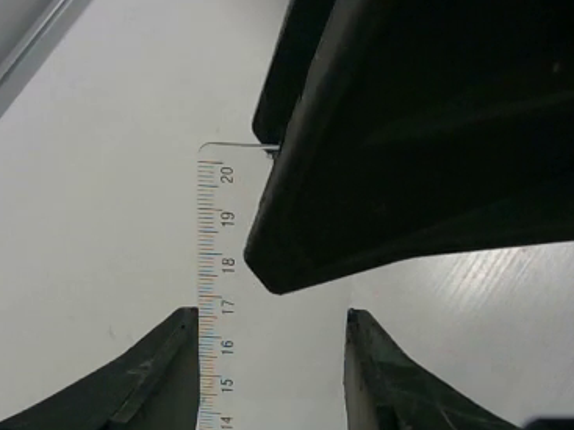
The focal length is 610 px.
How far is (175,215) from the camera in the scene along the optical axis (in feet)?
1.607

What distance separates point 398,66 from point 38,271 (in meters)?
0.479

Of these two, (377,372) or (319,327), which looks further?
(319,327)

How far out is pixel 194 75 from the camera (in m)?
0.523

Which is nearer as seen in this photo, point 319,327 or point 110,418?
point 110,418

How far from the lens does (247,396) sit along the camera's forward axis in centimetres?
13.9

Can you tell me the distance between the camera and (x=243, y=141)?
49.5cm

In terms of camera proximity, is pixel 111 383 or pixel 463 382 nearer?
pixel 111 383

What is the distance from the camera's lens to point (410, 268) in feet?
1.433

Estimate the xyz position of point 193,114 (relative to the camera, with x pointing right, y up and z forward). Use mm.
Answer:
(-77, 82, 513)

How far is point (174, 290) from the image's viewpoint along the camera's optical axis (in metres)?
0.472

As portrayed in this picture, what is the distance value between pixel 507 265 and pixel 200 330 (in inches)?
13.23

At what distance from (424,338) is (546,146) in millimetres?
350

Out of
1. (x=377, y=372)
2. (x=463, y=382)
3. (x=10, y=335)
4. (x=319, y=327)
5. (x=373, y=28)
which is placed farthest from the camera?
(x=10, y=335)

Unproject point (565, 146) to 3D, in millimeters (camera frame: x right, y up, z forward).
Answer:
(41, 10, 90)

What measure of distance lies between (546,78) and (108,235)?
455 mm

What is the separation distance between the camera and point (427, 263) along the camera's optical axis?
43.5 cm

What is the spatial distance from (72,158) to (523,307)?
380 millimetres

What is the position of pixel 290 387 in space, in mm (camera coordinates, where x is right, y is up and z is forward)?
(1, -40, 141)

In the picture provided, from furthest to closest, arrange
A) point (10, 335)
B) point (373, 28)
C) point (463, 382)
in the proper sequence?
point (10, 335)
point (463, 382)
point (373, 28)

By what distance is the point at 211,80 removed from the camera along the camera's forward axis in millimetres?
518

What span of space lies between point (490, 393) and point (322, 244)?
1.130 ft

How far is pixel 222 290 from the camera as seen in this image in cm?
13.6
